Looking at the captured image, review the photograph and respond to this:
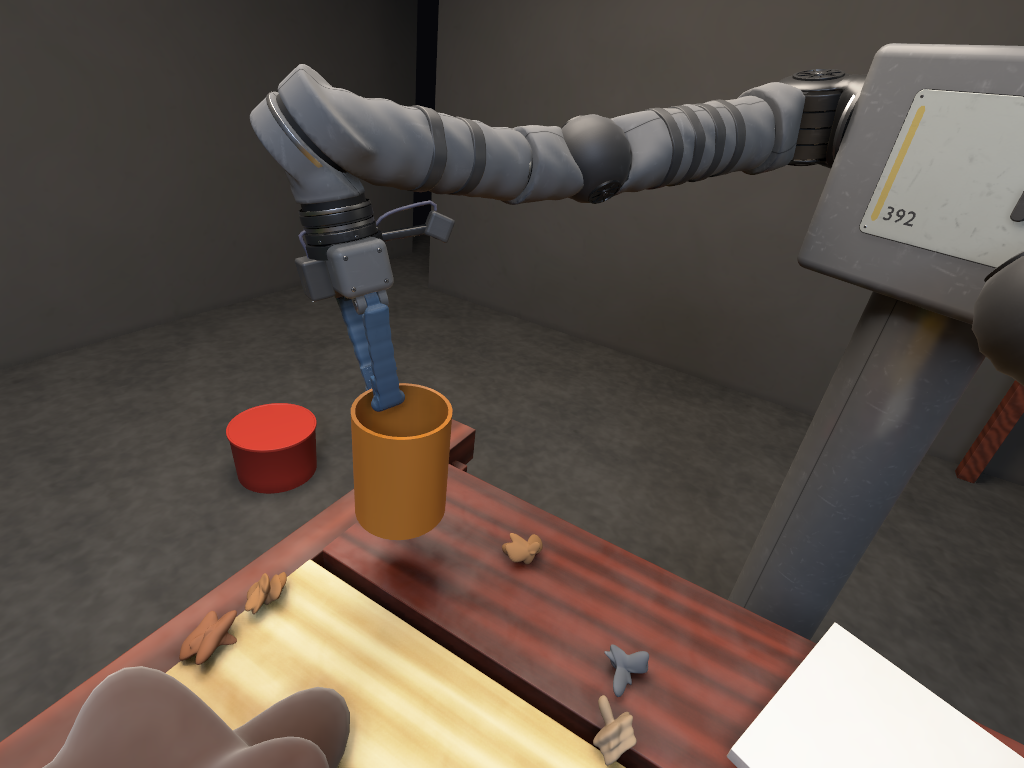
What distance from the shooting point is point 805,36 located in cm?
202.3

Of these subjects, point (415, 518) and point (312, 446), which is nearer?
point (415, 518)

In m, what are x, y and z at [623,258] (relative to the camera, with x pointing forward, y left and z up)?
(2.710, -0.568, 0.640)

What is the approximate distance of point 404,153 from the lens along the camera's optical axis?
469 mm

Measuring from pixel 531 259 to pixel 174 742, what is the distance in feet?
9.182

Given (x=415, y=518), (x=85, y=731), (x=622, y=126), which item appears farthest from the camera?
(x=622, y=126)

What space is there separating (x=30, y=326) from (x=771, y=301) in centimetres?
314.3

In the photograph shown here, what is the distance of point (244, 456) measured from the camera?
63.35 inches

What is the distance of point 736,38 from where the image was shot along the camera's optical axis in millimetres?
2133

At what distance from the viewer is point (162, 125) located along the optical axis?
2303 mm

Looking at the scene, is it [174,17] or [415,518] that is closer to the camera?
[415,518]

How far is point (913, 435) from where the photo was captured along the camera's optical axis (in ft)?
2.388

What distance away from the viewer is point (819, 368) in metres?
2.437

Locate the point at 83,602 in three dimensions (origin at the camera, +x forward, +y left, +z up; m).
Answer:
(1.294, 1.043, -0.532)

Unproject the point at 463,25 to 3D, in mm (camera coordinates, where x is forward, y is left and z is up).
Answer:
(2676, 244, 1805)

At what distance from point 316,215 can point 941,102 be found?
26.66 inches

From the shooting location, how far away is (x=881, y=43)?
192.3 cm

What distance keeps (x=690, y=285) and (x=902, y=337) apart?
6.500ft

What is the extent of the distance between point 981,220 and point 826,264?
16.6 centimetres

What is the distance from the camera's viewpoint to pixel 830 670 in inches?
21.20

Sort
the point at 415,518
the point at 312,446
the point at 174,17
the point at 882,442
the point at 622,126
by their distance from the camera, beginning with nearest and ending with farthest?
the point at 415,518 < the point at 622,126 < the point at 882,442 < the point at 312,446 < the point at 174,17

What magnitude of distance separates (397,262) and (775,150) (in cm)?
336.4

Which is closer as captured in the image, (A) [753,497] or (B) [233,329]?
(A) [753,497]
